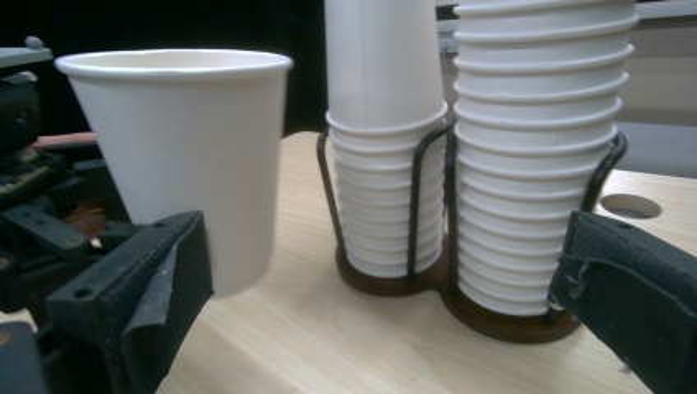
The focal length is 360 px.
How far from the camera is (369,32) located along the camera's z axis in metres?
0.208

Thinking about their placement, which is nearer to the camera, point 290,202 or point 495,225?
point 495,225

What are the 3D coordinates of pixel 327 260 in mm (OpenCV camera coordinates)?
(-19, 61, 345)

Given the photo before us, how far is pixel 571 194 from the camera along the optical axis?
0.621ft

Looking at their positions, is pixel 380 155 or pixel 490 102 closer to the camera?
pixel 490 102

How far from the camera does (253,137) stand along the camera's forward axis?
14.6 centimetres

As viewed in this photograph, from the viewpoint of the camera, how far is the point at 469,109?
0.202 metres

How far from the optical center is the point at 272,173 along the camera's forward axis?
6.55 inches

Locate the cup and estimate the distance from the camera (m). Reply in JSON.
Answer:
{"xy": [184, 156], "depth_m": 0.134}

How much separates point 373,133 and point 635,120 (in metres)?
1.470

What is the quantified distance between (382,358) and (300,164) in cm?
37.4

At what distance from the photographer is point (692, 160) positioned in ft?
5.161

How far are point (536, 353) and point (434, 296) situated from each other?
0.262 feet

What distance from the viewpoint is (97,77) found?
12.2cm

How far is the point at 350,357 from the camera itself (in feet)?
0.812

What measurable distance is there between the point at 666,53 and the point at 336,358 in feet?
4.837

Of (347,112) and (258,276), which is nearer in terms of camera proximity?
(258,276)

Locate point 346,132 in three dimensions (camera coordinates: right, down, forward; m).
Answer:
(-0.001, -0.044, 0.243)
